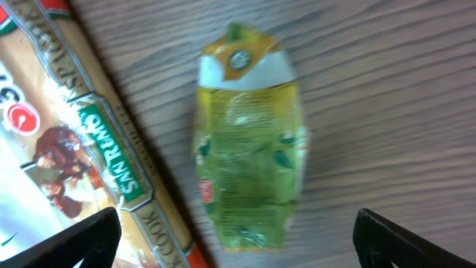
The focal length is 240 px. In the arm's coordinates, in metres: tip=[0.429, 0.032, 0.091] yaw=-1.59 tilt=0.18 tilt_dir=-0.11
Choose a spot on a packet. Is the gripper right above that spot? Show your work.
Packet: at (250, 136)
Spot straight below the gripper: (234, 170)
Error right in the picture ≈ 0.009 m
Error up in the picture ≈ 0.021 m
Picture right, in the arm's axes = (cos(yaw), sin(yaw)) = (cos(-1.59), sin(-1.59)) = (-0.019, -1.000)
Picture up, in the arm's axes = (-sin(yaw), cos(yaw)) = (1.000, -0.019)
Move = error right * picture right + error up * picture up = 0.009 * (-0.019, -1.000) + 0.021 * (1.000, -0.019) = (0.021, -0.009) m
Target = tip + move = (0.429, 0.032) + (0.021, -0.009) = (0.450, 0.023) m
Distance to move = sqrt(0.021^2 + (-0.009)^2) = 0.023 m
Lined up (within 0.02 m)? 0.023 >= 0.02, so no
